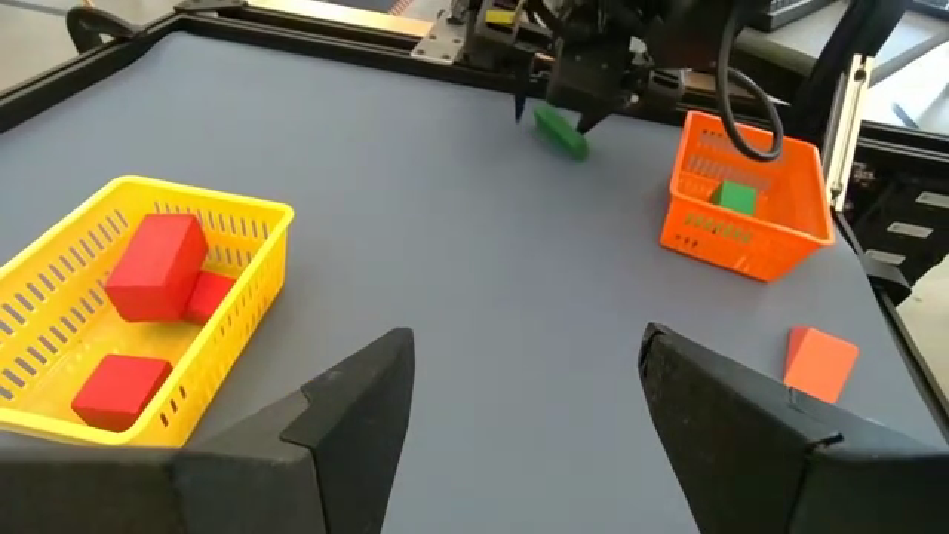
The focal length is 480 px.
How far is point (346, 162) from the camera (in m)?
0.432
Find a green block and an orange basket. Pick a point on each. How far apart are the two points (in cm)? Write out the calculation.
Green block: pixel (737, 193), depth ≈ 41.9 cm
Orange basket: pixel (808, 223), depth ≈ 36.4 cm
Difference across the image ≈ 4.0 cm
Depth difference = 41.9 - 36.4 = 5.5 cm
Distance = sqrt(difference across the image^2 + depth difference^2) = sqrt(4.0^2 + 5.5^2) = 6.8 cm
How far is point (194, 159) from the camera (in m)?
0.412
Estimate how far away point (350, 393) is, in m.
0.075
